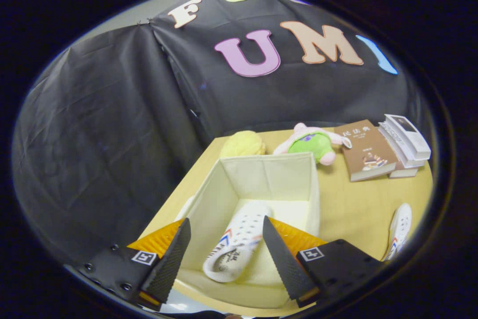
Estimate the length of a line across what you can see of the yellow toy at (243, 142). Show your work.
Physical size ≈ 13.1 cm
Opposite edges: (224, 144), (263, 142)
Size in the image = sqrt((263 - 224)^2 + (144 - 142)^2) = 39 px
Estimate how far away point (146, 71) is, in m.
0.550
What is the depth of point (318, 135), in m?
0.331
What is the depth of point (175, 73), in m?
0.680
